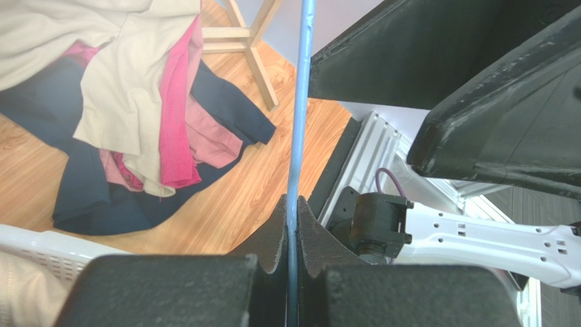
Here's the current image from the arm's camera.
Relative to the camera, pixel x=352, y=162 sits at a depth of 58.7 cm.
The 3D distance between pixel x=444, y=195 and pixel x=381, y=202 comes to 37.3 cm.
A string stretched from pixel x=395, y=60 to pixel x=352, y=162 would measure 49.1 cm.
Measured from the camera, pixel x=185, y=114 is 44.8 cm away.
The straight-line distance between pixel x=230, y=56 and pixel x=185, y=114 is 16.2 cm.
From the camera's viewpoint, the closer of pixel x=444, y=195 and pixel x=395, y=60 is pixel x=395, y=60.
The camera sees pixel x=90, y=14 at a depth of 35.6 cm.
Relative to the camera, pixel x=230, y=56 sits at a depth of 54.2 cm.
